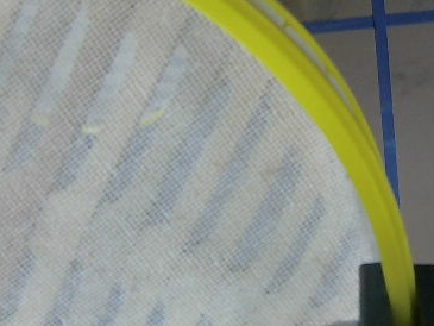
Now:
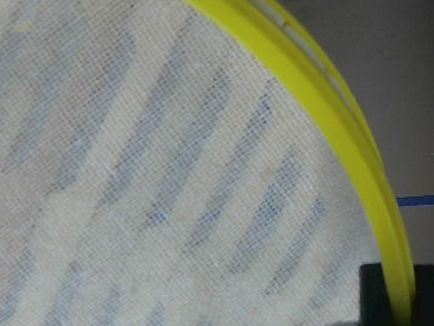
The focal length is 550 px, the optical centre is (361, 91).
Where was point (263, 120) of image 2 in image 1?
moved
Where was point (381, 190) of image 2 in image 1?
moved
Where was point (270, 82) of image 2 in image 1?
moved
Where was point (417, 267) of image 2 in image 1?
on the gripper
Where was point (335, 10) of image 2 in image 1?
out of view
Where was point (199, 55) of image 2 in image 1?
moved
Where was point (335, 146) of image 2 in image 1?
moved
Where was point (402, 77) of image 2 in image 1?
out of view
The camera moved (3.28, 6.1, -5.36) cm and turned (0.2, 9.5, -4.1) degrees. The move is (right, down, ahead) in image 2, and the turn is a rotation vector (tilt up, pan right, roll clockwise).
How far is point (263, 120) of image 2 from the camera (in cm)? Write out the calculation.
Match in image 1: it moved, so can't triangulate
Depth ≈ 14.9 cm
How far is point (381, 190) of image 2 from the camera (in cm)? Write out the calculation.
Match in image 1: it moved, so can't triangulate
Depth ≈ 13.0 cm
